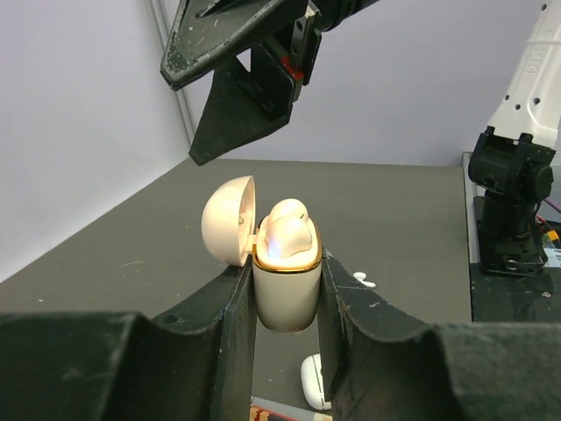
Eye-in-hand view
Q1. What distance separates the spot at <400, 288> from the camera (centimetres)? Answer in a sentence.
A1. The scene depth at the spot at <400, 288> is 44.1cm.

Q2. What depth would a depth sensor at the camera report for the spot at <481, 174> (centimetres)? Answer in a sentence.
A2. The scene depth at the spot at <481, 174> is 44.3cm.

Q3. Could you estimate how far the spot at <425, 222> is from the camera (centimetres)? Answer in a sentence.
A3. Along the camera's viewing axis, the spot at <425, 222> is 56.0cm out.

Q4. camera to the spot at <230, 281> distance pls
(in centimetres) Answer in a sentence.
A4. The spot at <230, 281> has a depth from the camera of 10.4cm.

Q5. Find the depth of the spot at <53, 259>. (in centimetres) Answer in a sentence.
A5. The z-distance from the camera to the spot at <53, 259> is 61.2cm.

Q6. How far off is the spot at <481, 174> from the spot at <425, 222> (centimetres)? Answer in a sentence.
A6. A straight line from the spot at <425, 222> to the spot at <481, 174> would be 13.7cm long.

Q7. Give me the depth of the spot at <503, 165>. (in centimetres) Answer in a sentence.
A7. The z-distance from the camera to the spot at <503, 165> is 41.8cm.

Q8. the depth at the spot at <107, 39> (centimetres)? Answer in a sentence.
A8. From the lens, the spot at <107, 39> is about 75.3cm away.

